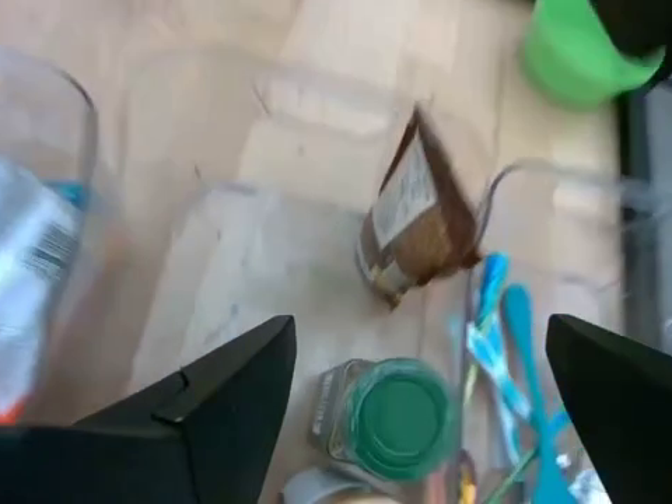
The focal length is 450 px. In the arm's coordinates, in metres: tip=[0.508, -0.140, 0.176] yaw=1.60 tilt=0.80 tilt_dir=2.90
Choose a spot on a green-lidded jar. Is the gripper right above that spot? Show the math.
Green-lidded jar: pixel (384, 427)
Where the gripper would land: (360, 371)
Gap right in the image ~ 0.007 m
Gap up in the image ~ -0.019 m
Image right, in the arm's axes = (cos(yaw), sin(yaw)) = (cos(1.60), sin(1.60)) = (-0.029, 1.000)
Image up, in the arm's axes = (-sin(yaw), cos(yaw)) = (-1.000, -0.029)
Move = gap right * image right + gap up * image up = 0.007 * (-0.029, 1.000) + (-0.019) * (-1.000, -0.029) = (0.019, 0.008) m
New position = tip + move = (0.508, -0.140) + (0.019, 0.008) = (0.527, -0.132) m
Length of the move = sqrt(0.019**2 + 0.008**2) = 0.021 m
Lined up (within 0.02 m)? 0.021 >= 0.02, so no
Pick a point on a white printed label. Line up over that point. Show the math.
White printed label: pixel (406, 200)
Where the gripper would land: (360, 371)
Gap right in the image ~ 0.020 m
Gap up in the image ~ 0.075 m
Image right, in the arm's axes = (cos(yaw), sin(yaw)) = (cos(1.60), sin(1.60)) = (-0.029, 1.000)
Image up, in the arm's axes = (-sin(yaw), cos(yaw)) = (-1.000, -0.029)
Move = gap right * image right + gap up * image up = 0.020 * (-0.029, 1.000) + 0.075 * (-1.000, -0.029) = (-0.076, 0.018) m
New position = tip + move = (0.508, -0.140) + (-0.076, 0.018) = (0.432, -0.122) m
Length of the move = sqrt((-0.076)**2 + 0.018**2) = 0.078 m
Already lined up (within 0.02 m)? 0.078 >= 0.02, so no
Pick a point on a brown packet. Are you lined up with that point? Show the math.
Brown packet: pixel (416, 247)
Where the gripper would land: (360, 371)
Gap right in the image ~ 0.026 m
Gap up in the image ~ 0.055 m
Image right, in the arm's axes = (cos(yaw), sin(yaw)) = (cos(1.60), sin(1.60)) = (-0.029, 1.000)
Image up, in the arm's axes = (-sin(yaw), cos(yaw)) = (-1.000, -0.029)
Move = gap right * image right + gap up * image up = 0.026 * (-0.029, 1.000) + 0.055 * (-1.000, -0.029) = (-0.056, 0.024) m
New position = tip + move = (0.508, -0.140) + (-0.056, 0.024) = (0.452, -0.116) m
Length of the move = sqrt((-0.056)**2 + 0.024**2) = 0.061 m
Lined up (within 0.02 m)? 0.061 >= 0.02, so no
